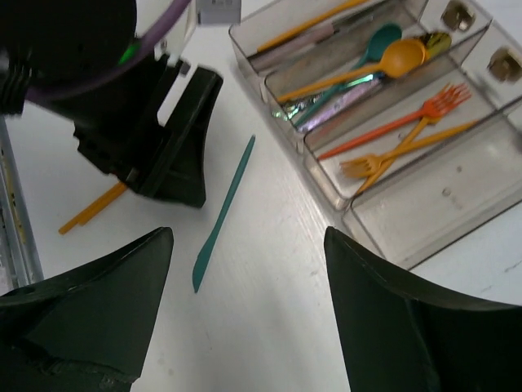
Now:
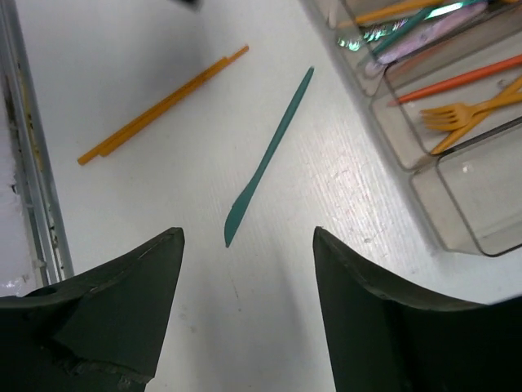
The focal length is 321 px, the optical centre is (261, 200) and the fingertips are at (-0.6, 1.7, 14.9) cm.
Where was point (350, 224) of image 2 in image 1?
[298, 260]
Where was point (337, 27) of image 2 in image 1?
[269, 102]
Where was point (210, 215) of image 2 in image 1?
[178, 266]
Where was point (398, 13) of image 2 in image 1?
[316, 89]
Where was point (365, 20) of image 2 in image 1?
[292, 96]
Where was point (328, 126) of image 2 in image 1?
[271, 182]
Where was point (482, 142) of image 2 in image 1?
[392, 183]
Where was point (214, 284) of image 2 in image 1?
[186, 328]
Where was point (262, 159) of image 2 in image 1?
[219, 214]
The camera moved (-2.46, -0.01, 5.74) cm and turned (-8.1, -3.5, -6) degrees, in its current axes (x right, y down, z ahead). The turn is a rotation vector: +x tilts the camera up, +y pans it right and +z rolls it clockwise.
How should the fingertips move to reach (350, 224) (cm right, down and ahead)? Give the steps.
Same point in image 1: (298, 260)
Lens distortion: small
With the camera's turn undone = (298, 260) rotated by (8.1, 3.5, 6) degrees = (313, 219)
Shift in x = 313 - 350 = -37 px
Pixels from centre = 313 - 261 = 52 px
Depth = (focal length * move right - pixels from centre * move ahead) / shift = (321 * (-2.46) - 52 * 5.74) / (-37) = (-789.66 - 298.48) / (-37) = -1088.14 / (-37) = 29.4 cm
Right of the camera = (x - centre x) * depth / focal length = (350 - 261) * 29.4 / 321 = 8.2 cm
Down from the camera = (y - centre y) * depth / focal length = (224 - 200) * 29.4 / 321 = 2.2 cm
Offset = (right, down, depth) - fingertips = (8.2, 2.2, 29.4) - (-0.6, 1.7, 14.9) = (8.8, 0.5, 14.5) cm
If I closed now, would that point be between the fingertips? no
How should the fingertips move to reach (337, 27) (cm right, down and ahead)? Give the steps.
Same point in image 1: (269, 102)
Lens distortion: small
With the camera's turn undone = (269, 102) rotated by (8.1, 3.5, 6) degrees = (303, 52)
Shift in x = 303 - 337 = -34 px
Pixels from centre = 303 - 261 = 42 px
Depth = (focal length * move right - pixels from centre * move ahead) / shift = (321 * (-2.46) - 42 * 5.74) / (-34) = (-789.66 - 241.08) / (-34) = -1030.74 / (-34) = 30.3 cm
Right of the camera: about 7.3 cm
Down from the camera: about -16.6 cm
Offset = (right, down, depth) - fingertips = (7.3, -16.6, 30.3) - (-0.6, 1.7, 14.9) = (7.9, -18.3, 15.4) cm
If I closed now, would that point be between the fingertips? no
